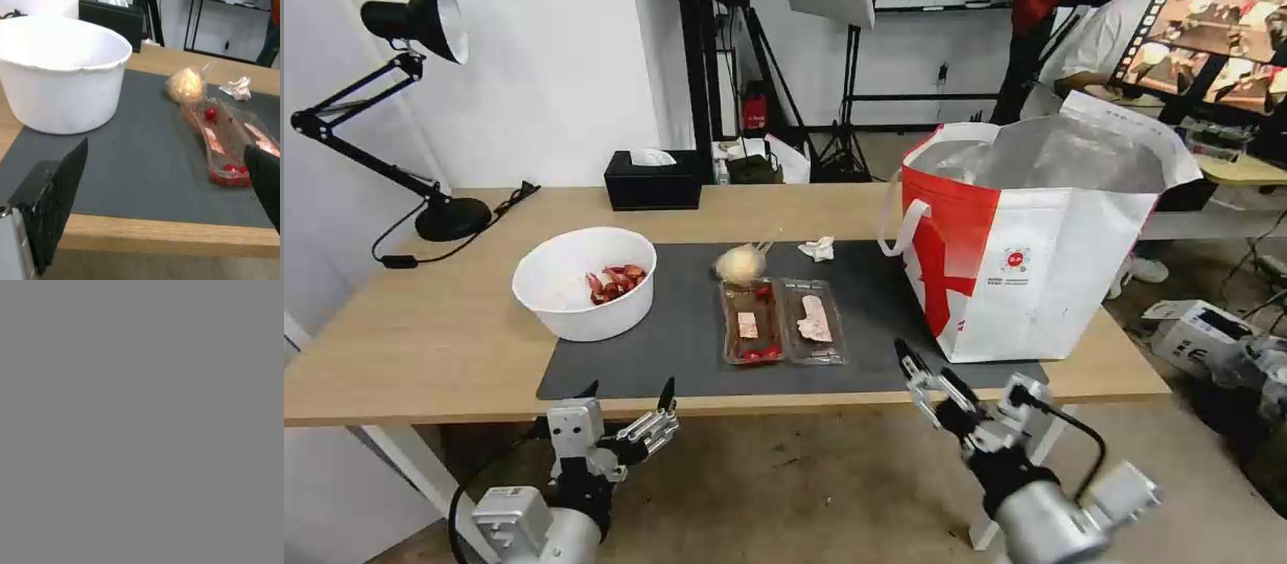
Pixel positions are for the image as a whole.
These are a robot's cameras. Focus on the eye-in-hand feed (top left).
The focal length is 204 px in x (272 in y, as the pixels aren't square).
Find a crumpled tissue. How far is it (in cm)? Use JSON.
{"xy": [237, 88], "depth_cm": 54.0}
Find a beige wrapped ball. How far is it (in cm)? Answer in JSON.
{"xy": [185, 84], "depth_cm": 44.7}
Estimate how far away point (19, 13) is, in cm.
67.0
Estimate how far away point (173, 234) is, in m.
0.242
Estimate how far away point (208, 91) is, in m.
0.554
